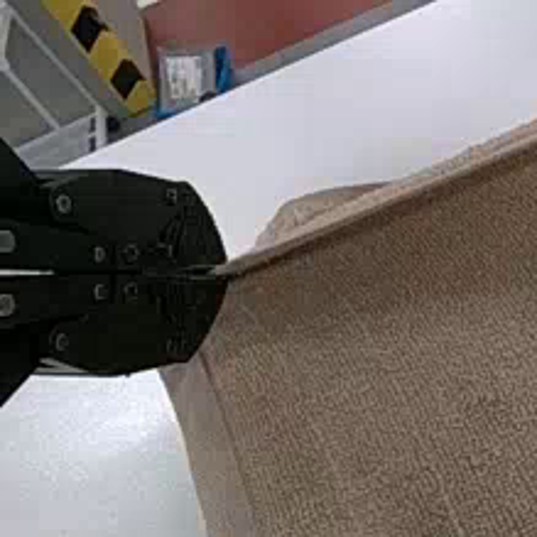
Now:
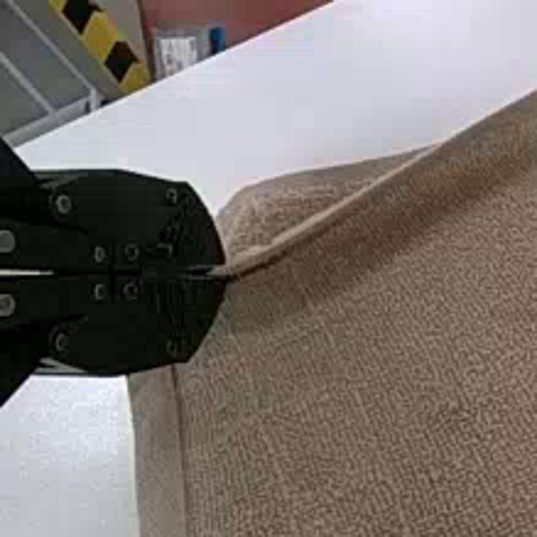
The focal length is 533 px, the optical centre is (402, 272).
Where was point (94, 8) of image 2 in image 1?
[102, 28]
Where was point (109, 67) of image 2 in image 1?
[114, 85]
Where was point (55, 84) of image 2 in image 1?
[63, 103]
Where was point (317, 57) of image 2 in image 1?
[336, 88]
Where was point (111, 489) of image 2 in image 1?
[148, 503]
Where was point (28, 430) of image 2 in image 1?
[65, 446]
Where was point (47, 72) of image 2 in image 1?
[55, 90]
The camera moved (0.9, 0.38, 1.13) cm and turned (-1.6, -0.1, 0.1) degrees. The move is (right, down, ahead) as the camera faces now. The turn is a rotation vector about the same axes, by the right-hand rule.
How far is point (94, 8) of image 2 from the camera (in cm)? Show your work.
In image 1: (102, 28)
Lens distortion: small
Corrected for the turn = (102, 28) rotated by (1.6, 0.1, -0.1) degrees = (99, 11)
Shift in x = 99 - 94 = 5 px, too small to triangulate
Depth ~ 166.4 cm
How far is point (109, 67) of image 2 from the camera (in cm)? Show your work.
In image 1: (114, 85)
Lens distortion: small
Corrected for the turn = (114, 85) rotated by (1.6, 0.1, -0.1) degrees = (112, 69)
Shift in x = 112 - 109 = 3 px, too small to triangulate
Depth ~ 177.1 cm
